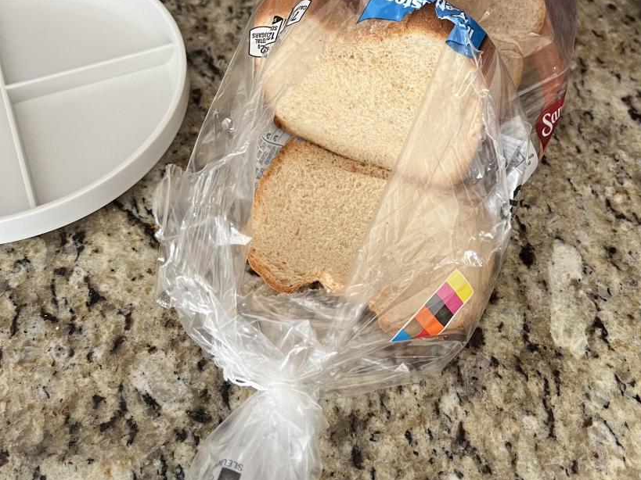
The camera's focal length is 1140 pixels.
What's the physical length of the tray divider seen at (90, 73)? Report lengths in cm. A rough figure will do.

9 centimetres

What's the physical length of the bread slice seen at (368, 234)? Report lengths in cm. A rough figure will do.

12 centimetres

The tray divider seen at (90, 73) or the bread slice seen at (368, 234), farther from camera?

The tray divider

